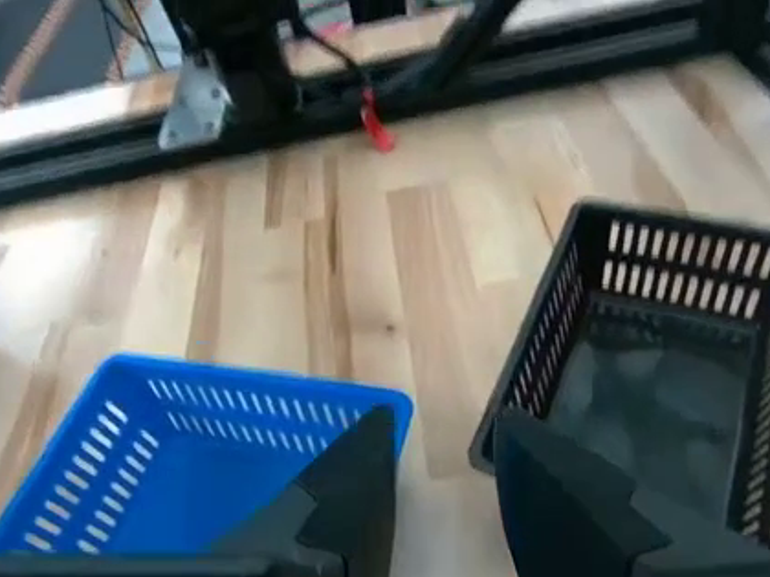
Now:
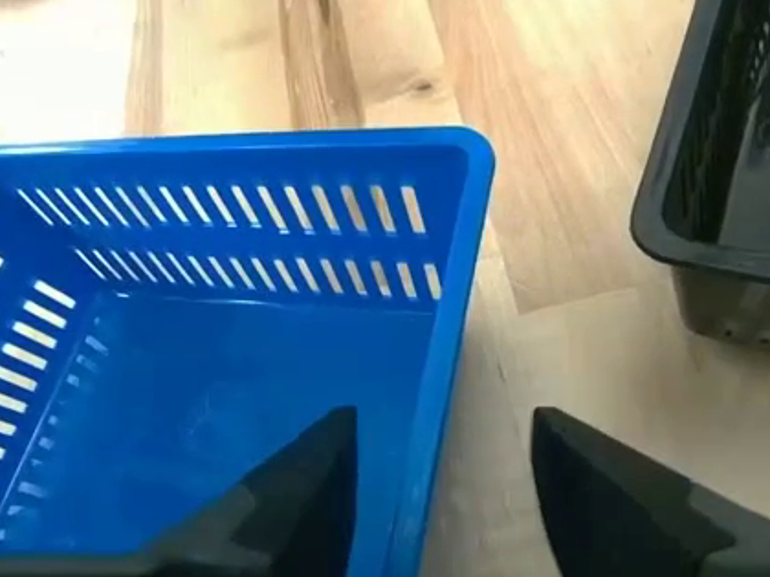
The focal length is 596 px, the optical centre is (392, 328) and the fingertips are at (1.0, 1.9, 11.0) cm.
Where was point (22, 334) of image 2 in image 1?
[129, 463]
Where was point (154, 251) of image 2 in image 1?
[209, 419]
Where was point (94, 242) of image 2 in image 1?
[180, 411]
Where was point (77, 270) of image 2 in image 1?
[165, 424]
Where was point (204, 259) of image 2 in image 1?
[238, 426]
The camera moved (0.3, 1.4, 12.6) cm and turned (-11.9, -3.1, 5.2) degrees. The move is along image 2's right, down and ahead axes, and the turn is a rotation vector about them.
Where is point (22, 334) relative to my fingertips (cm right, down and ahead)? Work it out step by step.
Same point in image 1: (129, 463)
Lens distortion: small
Without the rotation = (129, 463) rotated by (11.9, 3.1, -5.2) degrees = (180, 356)
Shift in x = 180 - 22 = 158 px
Pixels from centre = 180 - 392 = -212 px
Depth = (focal length * move right - pixels from centre * move ahead) / shift = (596 * 0.3 - (-212) * 12.6) / 158 = (178.8 - (-2671.2)) / 158 = 2850 / 158 = 18.0 cm
Right of the camera = (x - centre x) * depth / focal length = (22 - 392) * 18.0 / 596 = -11.2 cm
Down from the camera = (y - centre y) * depth / focal length = (334 - 328) * 18.0 / 596 = 0.2 cm
From the fingertips = (right, down, depth) - fingertips = (-11.2, 0.2, 18.0) - (1.0, 1.9, 11.0) = (-12.2, -1.7, 7.0) cm
Between the fingers? no
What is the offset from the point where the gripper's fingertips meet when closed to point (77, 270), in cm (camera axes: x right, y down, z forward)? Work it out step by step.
Same point in image 1: (165, 424)
Lens distortion: small
Without the rotation = (165, 424) rotated by (11.9, 3.1, -5.2) degrees = (208, 317)
Shift in x = 208 - 77 = 131 px
Pixels from centre = 208 - 392 = -184 px
Depth = (focal length * move right - pixels from centre * move ahead) / shift = (596 * 0.3 - (-184) * 12.6) / 131 = (178.8 - (-2318.4)) / 131 = 2497.2 / 131 = 19.1 cm
Right of the camera = (x - centre x) * depth / focal length = (77 - 392) * 19.1 / 596 = -10.1 cm
Down from the camera = (y - centre y) * depth / focal length = (270 - 328) * 19.1 / 596 = -1.9 cm
From the fingertips = (right, down, depth) - fingertips = (-10.1, -1.9, 19.1) - (1.0, 1.9, 11.0) = (-11.1, -3.8, 8.1) cm
Between the fingers? no
